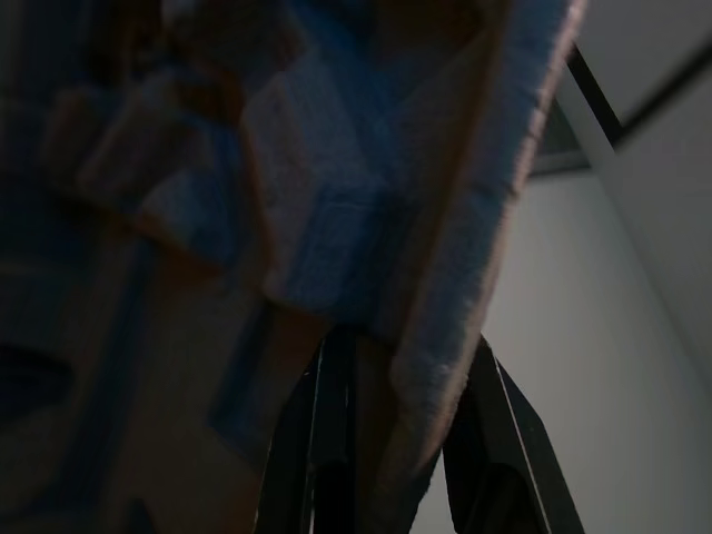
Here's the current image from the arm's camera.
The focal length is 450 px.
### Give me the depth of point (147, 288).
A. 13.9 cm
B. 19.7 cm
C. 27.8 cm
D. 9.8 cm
A. 13.9 cm

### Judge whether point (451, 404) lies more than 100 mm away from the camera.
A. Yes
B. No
B. No

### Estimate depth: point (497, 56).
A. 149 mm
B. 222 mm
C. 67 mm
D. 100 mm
C. 67 mm

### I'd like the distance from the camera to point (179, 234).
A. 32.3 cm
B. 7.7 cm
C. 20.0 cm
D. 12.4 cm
D. 12.4 cm

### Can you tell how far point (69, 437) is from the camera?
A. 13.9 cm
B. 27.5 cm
A. 13.9 cm

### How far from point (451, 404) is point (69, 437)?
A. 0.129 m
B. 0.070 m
A. 0.129 m

